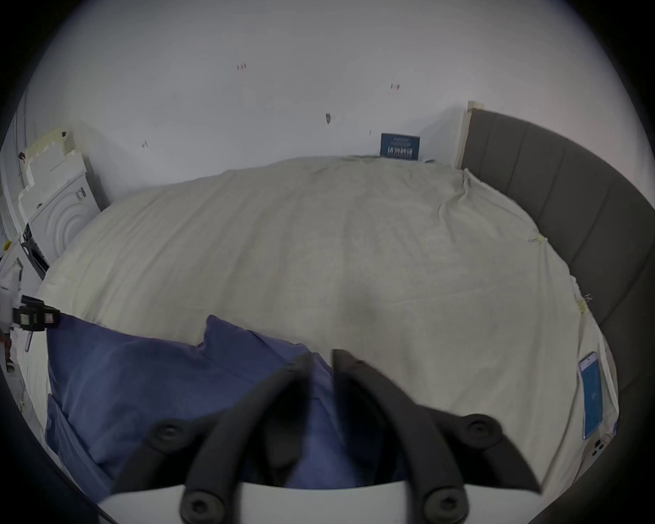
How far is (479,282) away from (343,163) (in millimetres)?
588

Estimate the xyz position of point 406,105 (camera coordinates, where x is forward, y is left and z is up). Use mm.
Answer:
(625, -326, 642)

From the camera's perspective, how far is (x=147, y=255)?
33.7 centimetres

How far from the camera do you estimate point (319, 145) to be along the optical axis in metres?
0.76

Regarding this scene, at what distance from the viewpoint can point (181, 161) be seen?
757 millimetres

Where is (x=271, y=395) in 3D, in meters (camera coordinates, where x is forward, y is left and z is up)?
(0.062, 0.021, -0.049)

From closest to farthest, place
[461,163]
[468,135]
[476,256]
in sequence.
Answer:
1. [476,256]
2. [468,135]
3. [461,163]

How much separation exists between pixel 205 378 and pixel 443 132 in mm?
1085

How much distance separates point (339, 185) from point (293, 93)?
1.650 feet

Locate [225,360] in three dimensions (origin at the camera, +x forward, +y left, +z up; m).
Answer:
(0.187, 0.112, -0.109)

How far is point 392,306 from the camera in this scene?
241 mm

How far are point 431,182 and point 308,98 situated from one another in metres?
0.57

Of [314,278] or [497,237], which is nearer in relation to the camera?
[314,278]

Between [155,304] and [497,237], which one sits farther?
[497,237]

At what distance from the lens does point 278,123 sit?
69.3 cm

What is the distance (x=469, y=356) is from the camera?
181 mm

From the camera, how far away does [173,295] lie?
260mm

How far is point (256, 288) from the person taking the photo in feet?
0.89

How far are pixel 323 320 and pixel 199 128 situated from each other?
39.10 inches

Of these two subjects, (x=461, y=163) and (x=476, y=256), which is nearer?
(x=476, y=256)

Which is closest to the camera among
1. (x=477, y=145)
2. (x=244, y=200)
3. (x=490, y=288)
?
(x=490, y=288)

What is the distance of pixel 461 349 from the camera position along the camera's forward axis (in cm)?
19.0

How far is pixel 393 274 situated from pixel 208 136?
0.96 m
